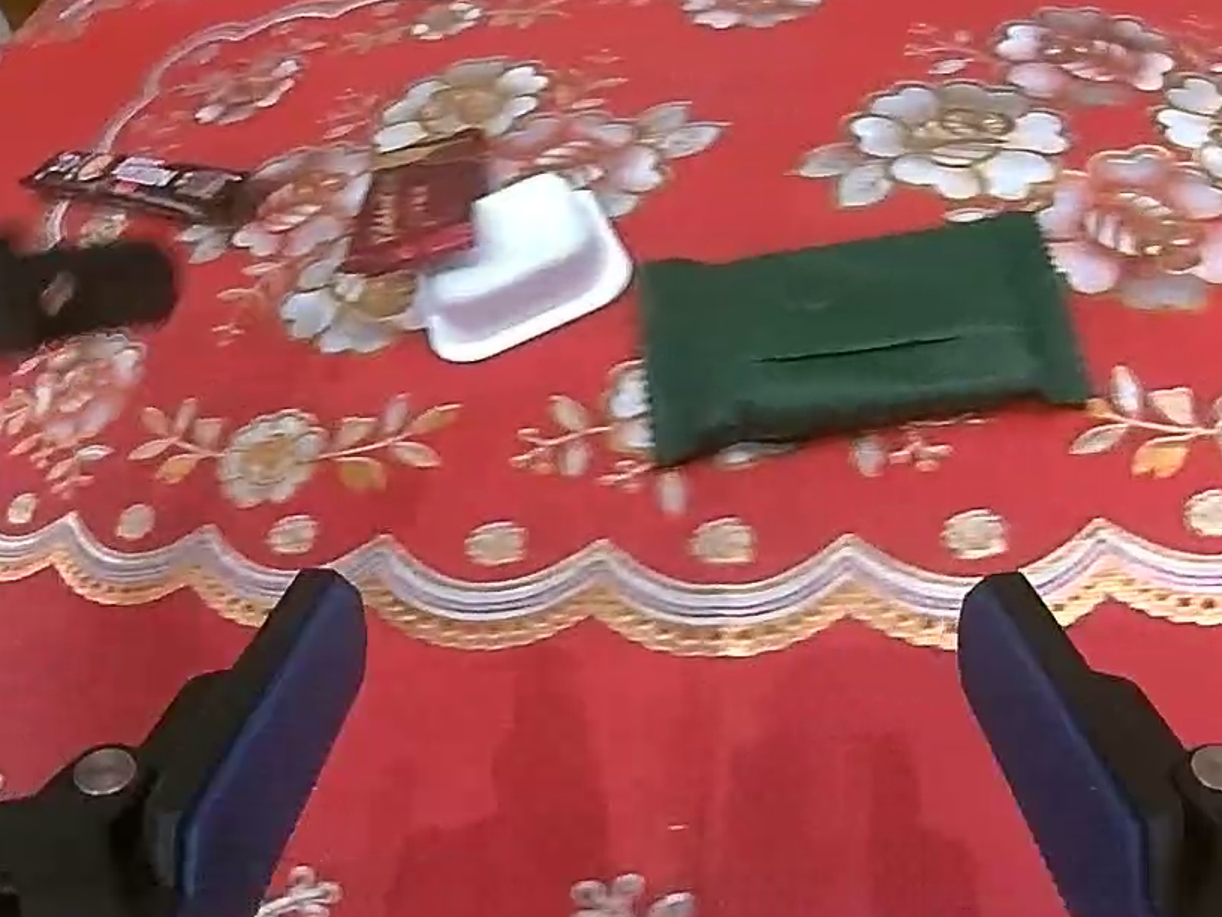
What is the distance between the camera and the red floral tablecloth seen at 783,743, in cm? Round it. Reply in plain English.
The distance between the lens and the red floral tablecloth seen at 783,743 is 15 centimeters.
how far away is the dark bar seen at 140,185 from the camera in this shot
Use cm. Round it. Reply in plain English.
The range from the camera to the dark bar seen at 140,185 is 30 centimeters.
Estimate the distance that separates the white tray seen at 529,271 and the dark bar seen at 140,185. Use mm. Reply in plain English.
The direct distance between the white tray seen at 529,271 and the dark bar seen at 140,185 works out to 182 millimeters.
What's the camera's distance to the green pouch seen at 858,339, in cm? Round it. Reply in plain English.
From where the picture was taken, the green pouch seen at 858,339 is about 19 centimeters away.
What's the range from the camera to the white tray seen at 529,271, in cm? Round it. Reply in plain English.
The estimated depth of the white tray seen at 529,271 from the camera is 22 centimeters.
